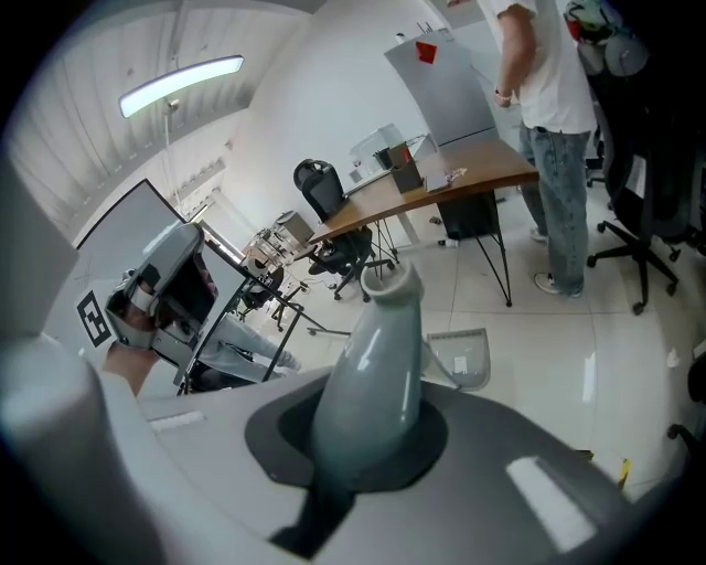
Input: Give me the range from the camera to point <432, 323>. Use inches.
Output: Close to 37.6 inches.
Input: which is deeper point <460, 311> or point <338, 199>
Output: The more distant is point <338, 199>.
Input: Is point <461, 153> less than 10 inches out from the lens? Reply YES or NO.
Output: NO
